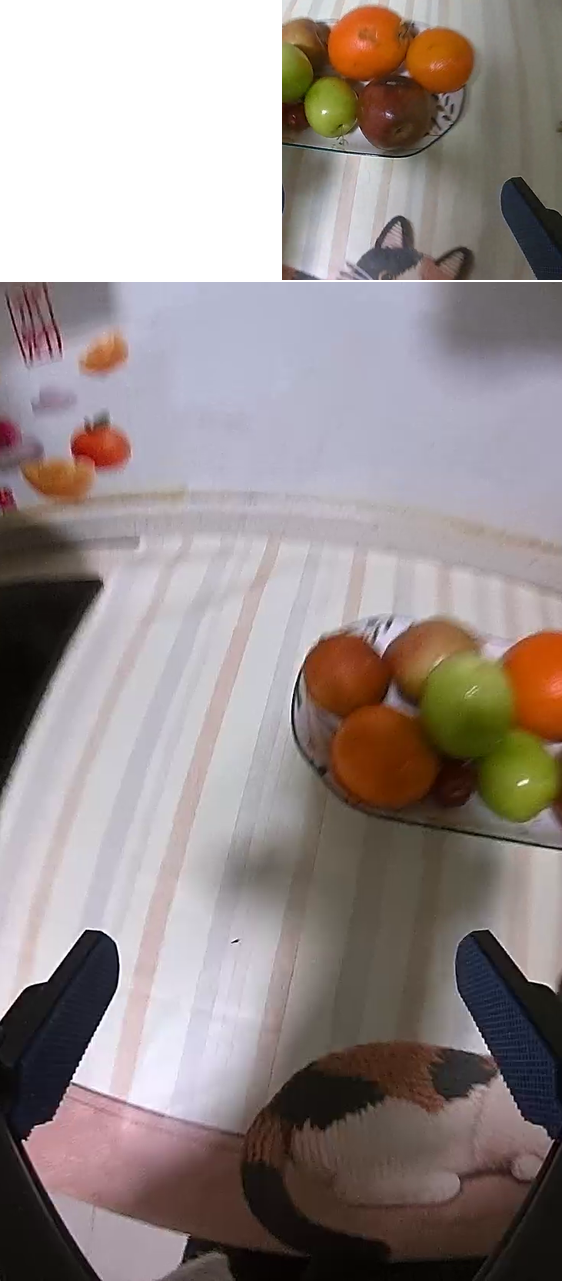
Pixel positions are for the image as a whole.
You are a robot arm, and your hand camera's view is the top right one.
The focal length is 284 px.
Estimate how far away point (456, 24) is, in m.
0.348
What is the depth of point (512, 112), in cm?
29.0
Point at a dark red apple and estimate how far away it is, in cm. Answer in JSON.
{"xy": [396, 113], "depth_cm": 23.5}
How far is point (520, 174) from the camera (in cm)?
26.0
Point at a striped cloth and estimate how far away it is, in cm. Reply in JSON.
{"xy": [554, 65], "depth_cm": 30.7}
